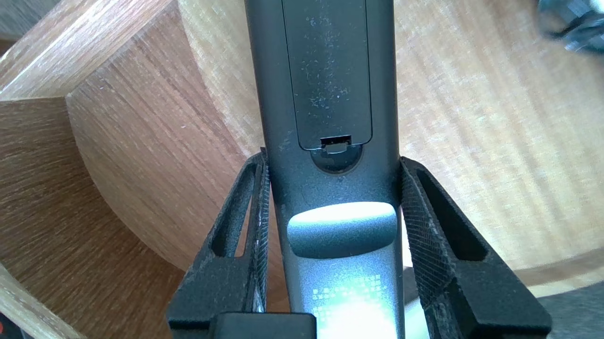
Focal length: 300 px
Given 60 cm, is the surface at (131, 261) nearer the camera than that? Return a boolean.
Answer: true
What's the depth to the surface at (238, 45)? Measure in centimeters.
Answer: about 14.7 cm
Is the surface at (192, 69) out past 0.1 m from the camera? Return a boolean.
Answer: true
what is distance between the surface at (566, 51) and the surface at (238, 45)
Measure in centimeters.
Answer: about 16.5 cm
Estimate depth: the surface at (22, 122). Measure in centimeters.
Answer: about 20.4 cm
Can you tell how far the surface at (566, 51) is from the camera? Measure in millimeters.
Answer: about 153 mm
